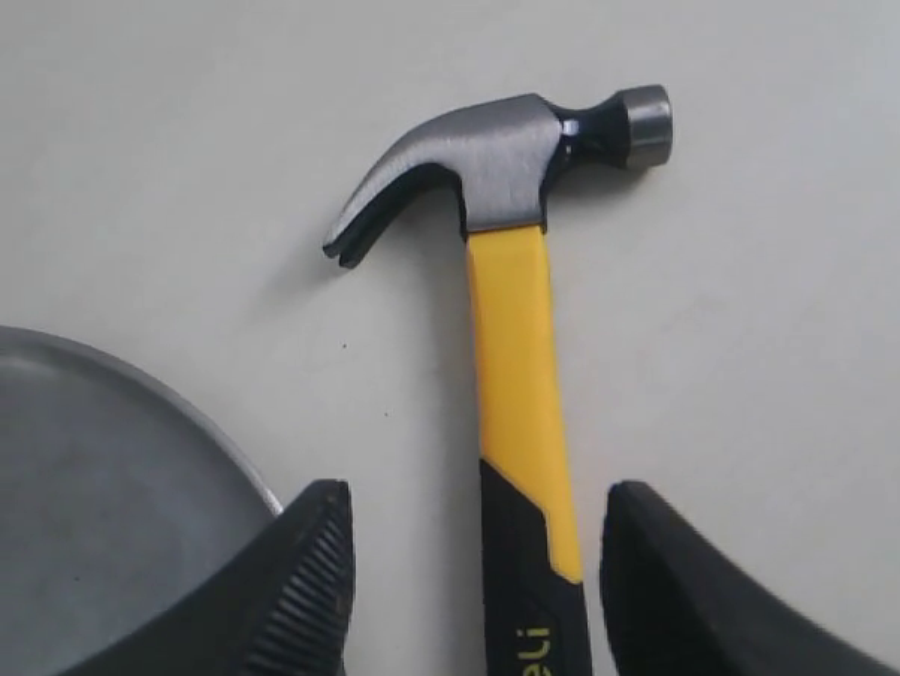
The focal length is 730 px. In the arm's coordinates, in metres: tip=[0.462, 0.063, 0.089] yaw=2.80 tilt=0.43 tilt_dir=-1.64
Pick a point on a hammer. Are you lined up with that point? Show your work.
Hammer: pixel (500, 153)
Going straight down, the gripper lands at: (508, 460)
Offset right in the picture ≈ -0.005 m
Offset up in the picture ≈ 0.091 m
Picture right, in the arm's axes = (cos(yaw), sin(yaw)) = (cos(2.80), sin(2.80)) = (-0.942, 0.335)
Picture up, in the arm's axes = (-sin(yaw), cos(yaw)) = (-0.335, -0.942)
Move = offset right * picture right + offset up * picture up = -0.005 * (-0.942, 0.335) + 0.091 * (-0.335, -0.942) = (-0.026, -0.087) m
Goal = tip + move = (0.462, 0.063) + (-0.026, -0.087) = (0.436, -0.024) m
Distance to move = sqrt((-0.026)^2 + (-0.087)^2) = 0.091 m
Lined up (within 0.02 m)? 0.091 >= 0.02, so no
